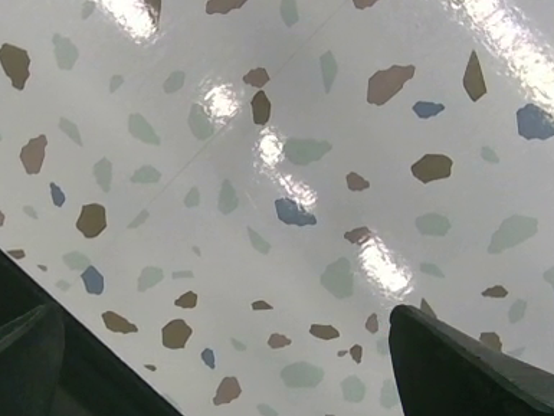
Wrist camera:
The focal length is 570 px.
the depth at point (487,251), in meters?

0.250 meters

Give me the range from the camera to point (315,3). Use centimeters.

22.7 centimeters

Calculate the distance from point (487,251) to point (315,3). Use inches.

4.9 inches

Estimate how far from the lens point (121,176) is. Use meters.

0.258 meters

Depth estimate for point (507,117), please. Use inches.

9.1 inches

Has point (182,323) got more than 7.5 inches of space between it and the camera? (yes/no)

yes

